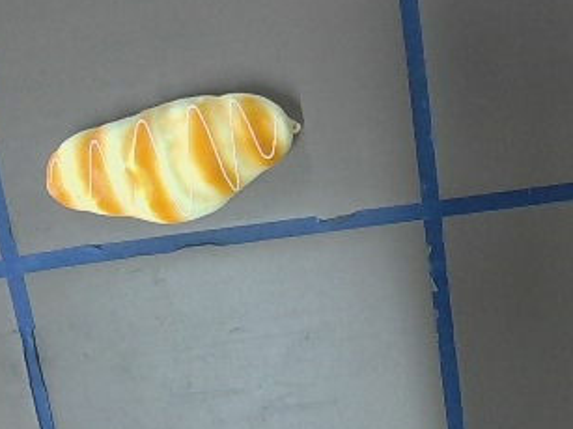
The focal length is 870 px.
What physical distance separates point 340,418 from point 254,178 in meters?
0.15

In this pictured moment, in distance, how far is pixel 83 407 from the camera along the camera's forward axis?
52.2cm

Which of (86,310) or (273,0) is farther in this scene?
(86,310)

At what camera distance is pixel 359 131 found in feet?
1.58

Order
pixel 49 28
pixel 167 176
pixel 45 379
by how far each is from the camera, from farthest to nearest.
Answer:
pixel 45 379 > pixel 49 28 > pixel 167 176

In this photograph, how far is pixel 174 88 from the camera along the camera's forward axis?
48.7 cm

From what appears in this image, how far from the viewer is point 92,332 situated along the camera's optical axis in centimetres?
51.4

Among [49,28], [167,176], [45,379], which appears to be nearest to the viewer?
[167,176]

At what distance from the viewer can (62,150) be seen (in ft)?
1.56

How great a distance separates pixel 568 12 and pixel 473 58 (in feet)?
0.18

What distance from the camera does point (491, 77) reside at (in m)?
0.47

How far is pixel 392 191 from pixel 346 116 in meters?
0.05

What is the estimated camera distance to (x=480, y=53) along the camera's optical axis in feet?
1.53

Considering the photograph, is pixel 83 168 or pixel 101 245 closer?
pixel 83 168

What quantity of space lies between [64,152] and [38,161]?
34mm

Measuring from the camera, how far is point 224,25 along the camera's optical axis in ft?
1.57

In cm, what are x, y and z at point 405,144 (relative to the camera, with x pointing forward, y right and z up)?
(47.9, 6.6, 3.8)

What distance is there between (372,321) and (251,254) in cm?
7.9

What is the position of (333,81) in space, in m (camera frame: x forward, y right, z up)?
(0.478, 0.026, 0.072)

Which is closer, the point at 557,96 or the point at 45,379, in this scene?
the point at 557,96

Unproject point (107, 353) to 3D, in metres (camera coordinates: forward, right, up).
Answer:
(0.515, -0.105, -0.082)

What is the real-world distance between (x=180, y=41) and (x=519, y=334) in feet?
0.82

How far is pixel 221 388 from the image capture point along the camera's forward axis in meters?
0.51
